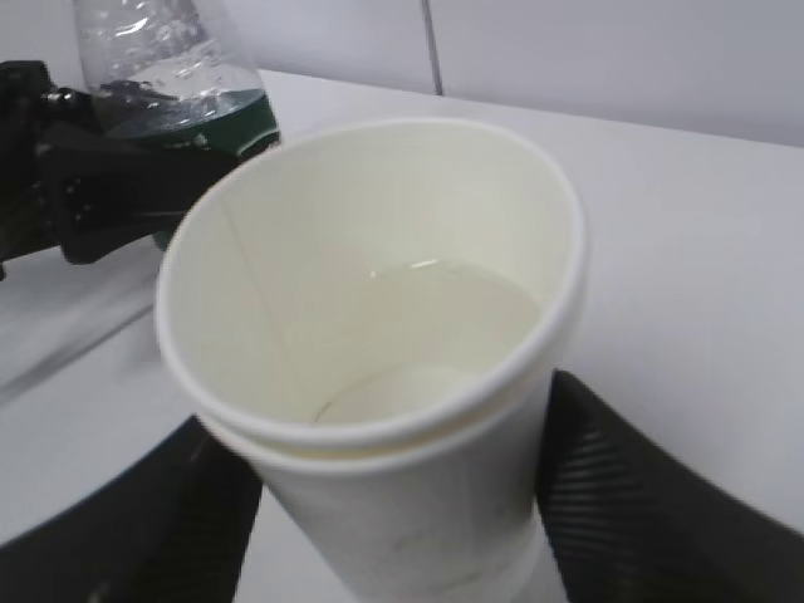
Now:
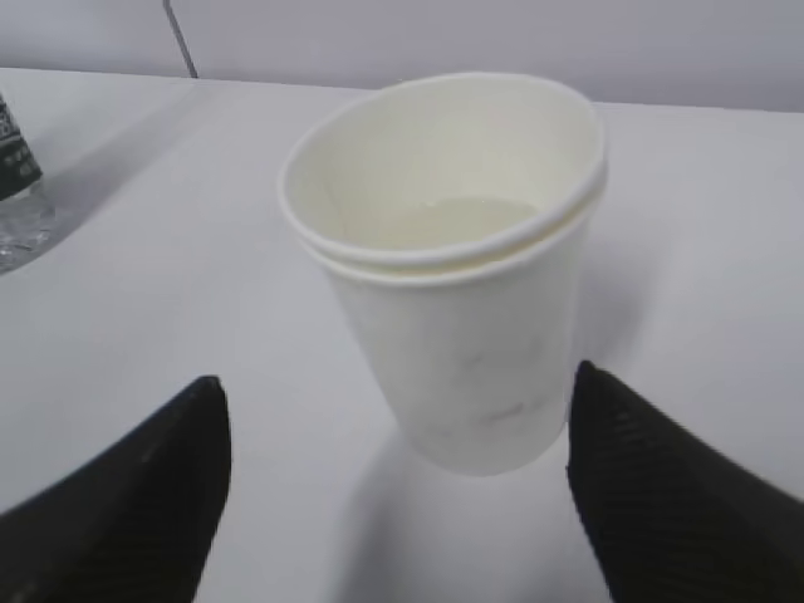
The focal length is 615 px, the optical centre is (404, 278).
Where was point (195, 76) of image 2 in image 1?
[439, 93]
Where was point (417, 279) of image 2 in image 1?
moved
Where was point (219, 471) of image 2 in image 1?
on the gripper
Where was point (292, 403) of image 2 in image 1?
hidden
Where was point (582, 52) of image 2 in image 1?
out of view
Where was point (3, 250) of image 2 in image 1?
hidden
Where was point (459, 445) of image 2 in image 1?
out of view
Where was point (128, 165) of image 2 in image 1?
hidden
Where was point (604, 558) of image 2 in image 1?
on the gripper
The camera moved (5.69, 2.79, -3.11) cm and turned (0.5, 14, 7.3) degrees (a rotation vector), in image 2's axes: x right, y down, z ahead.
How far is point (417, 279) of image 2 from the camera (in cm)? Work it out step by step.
In image 1: it moved, so can't triangulate
Estimated depth ≈ 11.4 cm
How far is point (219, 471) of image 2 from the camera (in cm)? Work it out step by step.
In image 1: it moves with the camera, so can't triangulate
Estimated depth ≈ 11.2 cm
